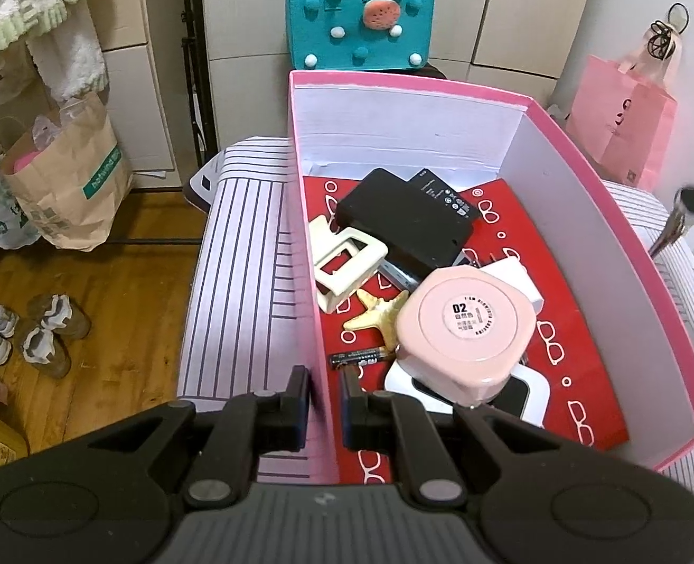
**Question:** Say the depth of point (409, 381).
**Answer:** Close to 22.0 cm.

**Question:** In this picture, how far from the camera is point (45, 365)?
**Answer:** Roughly 79.0 cm.

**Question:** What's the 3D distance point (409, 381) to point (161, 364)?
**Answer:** Somewhere around 84.9 cm.

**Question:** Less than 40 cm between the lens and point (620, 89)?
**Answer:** No

